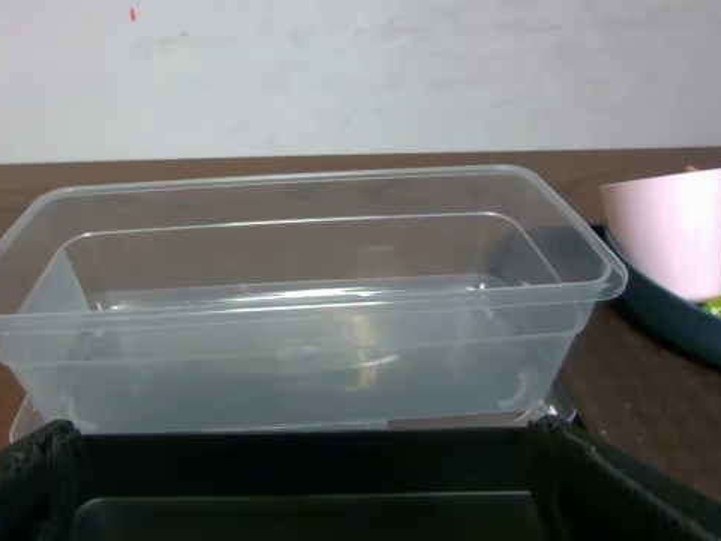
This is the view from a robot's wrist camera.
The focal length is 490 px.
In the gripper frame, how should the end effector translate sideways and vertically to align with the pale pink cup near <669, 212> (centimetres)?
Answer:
right 23.2 cm, then down 2.9 cm
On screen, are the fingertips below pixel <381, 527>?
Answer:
no
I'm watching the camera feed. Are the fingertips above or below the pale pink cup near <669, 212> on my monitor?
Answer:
below
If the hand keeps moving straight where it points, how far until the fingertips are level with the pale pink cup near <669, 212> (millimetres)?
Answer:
219 mm
